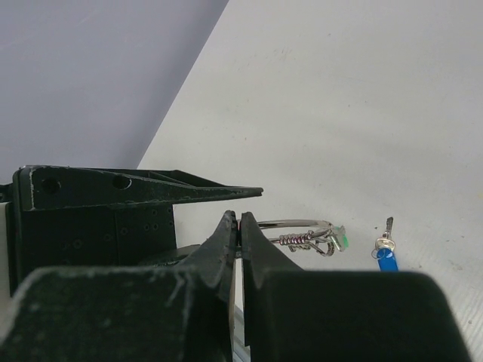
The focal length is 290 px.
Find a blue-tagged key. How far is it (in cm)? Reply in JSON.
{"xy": [383, 252], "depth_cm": 40.5}
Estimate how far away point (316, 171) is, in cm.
49.8
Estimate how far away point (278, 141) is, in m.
0.56
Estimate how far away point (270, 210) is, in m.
0.53
